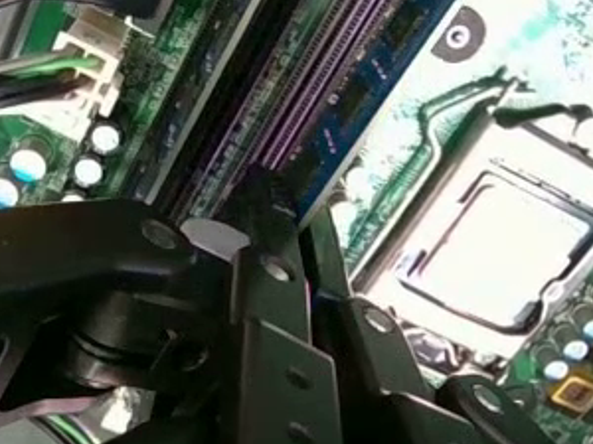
Measured from the camera, the spot at pixel (374, 66) is 6.2 inches away.
Seen from the camera, the spot at pixel (285, 192) lies at a depth of 6.3 inches.
The scene depth at the spot at pixel (481, 259) is 7.5 inches.
Judging by eye, the spot at pixel (538, 443) is 4.6 inches from the camera.
